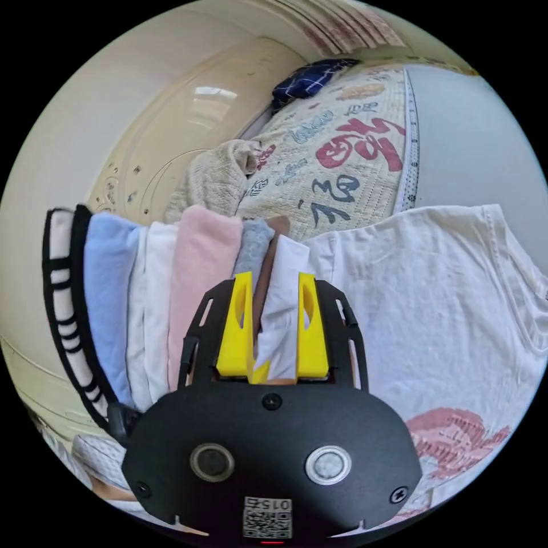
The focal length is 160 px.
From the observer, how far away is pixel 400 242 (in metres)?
0.159

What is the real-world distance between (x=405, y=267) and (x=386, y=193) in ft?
0.440

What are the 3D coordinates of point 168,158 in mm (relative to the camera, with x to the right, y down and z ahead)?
(-585, -659, 622)

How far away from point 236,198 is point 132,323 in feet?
1.419

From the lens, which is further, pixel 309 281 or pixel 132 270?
pixel 132 270

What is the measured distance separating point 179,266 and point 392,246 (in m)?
0.288

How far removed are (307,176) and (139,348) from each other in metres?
0.463

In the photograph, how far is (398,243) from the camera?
16.1 cm

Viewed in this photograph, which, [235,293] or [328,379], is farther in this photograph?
[235,293]

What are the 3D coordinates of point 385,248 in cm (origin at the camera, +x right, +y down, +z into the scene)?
(14.1, -3.9, 17.6)

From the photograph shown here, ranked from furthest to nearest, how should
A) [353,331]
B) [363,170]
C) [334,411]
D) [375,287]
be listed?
[363,170]
[375,287]
[353,331]
[334,411]

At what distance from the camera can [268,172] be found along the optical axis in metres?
0.440

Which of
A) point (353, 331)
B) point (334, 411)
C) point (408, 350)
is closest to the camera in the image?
point (334, 411)

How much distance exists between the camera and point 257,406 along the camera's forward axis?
0.140ft

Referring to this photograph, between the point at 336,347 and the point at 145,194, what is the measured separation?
1.055 meters

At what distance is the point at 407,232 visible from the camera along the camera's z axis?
6.05 inches

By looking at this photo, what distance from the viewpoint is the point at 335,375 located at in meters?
0.056

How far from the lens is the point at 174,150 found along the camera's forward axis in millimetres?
618

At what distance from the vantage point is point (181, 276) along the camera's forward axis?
0.678 feet

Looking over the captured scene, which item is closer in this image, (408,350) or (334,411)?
(334,411)

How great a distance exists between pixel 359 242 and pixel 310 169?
0.228 m

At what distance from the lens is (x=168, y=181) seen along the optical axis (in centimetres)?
67.8

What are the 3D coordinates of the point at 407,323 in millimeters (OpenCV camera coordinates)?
(139, 47, 129)
